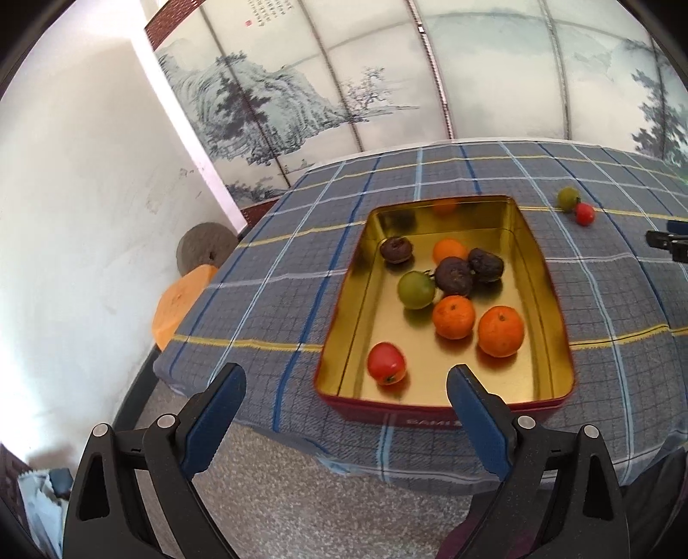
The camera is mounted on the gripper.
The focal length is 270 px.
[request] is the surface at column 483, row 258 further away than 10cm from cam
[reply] yes
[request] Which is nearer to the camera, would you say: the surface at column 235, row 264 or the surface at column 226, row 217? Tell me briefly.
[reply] the surface at column 235, row 264
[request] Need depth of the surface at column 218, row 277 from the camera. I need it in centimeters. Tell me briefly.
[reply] Roughly 43.6cm.
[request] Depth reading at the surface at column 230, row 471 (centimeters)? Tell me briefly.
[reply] I'd estimate 75.6cm.
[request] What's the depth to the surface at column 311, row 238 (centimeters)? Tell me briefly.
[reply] Roughly 41.0cm from the viewpoint.
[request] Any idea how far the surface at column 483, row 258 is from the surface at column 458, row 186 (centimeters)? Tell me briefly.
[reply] I'd say 22.3cm.
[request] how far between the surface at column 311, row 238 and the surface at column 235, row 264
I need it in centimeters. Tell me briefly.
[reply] I'd say 15.2cm.
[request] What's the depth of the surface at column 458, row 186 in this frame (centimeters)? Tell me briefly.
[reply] 38.4cm from the camera.
